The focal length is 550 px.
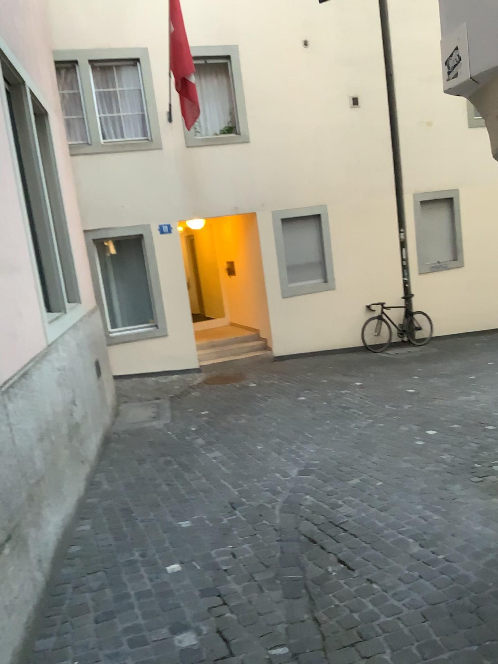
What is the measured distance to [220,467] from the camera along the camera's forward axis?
4680 mm

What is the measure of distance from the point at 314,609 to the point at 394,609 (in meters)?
0.37

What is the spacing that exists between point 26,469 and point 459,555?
2298 mm

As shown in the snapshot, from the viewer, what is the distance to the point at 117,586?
9.59ft

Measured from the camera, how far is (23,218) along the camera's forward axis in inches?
157

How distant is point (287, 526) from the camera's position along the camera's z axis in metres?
3.45

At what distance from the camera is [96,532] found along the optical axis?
3611 millimetres

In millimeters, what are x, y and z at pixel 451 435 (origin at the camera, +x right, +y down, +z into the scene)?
(1771, 966, 4824)

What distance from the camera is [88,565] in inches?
125

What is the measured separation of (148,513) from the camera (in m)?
3.84

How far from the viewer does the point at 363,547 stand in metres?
3.05

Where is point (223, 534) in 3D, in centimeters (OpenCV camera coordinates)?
(-15, 130, 343)

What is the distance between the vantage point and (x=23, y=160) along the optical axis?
4.91 meters

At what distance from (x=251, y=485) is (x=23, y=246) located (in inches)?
93.7

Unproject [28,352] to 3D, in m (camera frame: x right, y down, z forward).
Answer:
(-1.35, 0.17, 3.40)

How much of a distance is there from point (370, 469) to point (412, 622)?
75.7 inches
